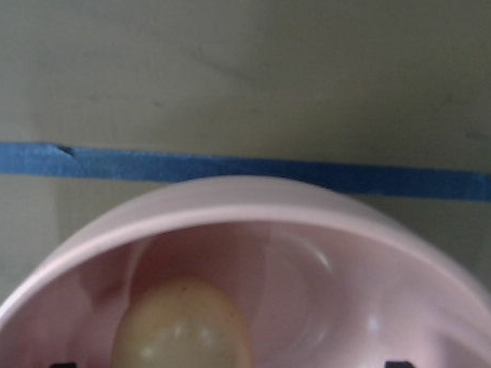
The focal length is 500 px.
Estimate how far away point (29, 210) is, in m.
0.154
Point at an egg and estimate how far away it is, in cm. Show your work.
Location: (182, 355)
Opposite edges: (111, 365), (252, 365)
Apparent span = 252 - 111 = 141 px
Actual span ≈ 4.1 cm
Depth = focal length * actual span / apparent span = 500 * 4.1 / 141 = 14.5 cm
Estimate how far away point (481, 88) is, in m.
0.138
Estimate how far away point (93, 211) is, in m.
0.154
